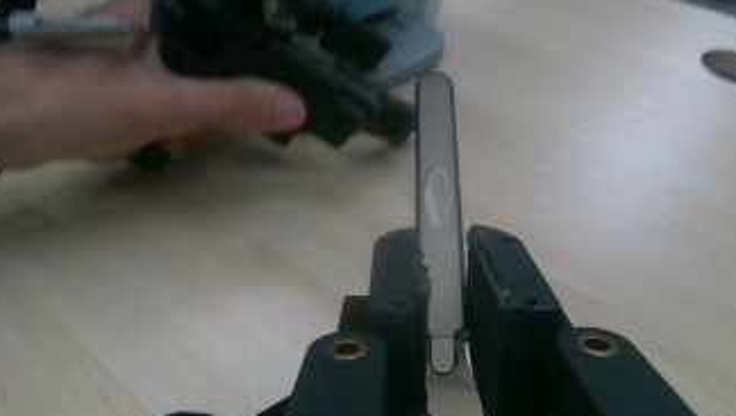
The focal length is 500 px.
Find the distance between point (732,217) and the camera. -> about 24.9 cm
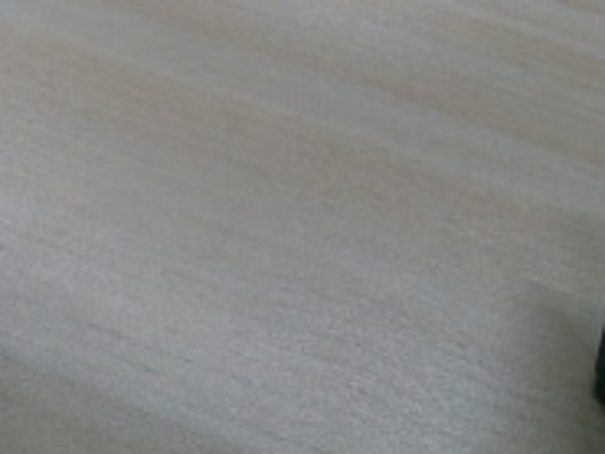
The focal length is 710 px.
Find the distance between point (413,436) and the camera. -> about 10.3 cm
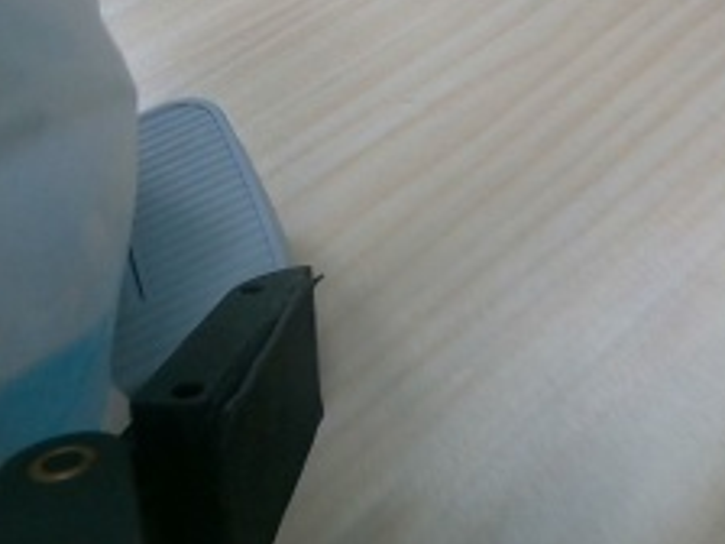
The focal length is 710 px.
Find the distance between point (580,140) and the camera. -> about 17.6 cm
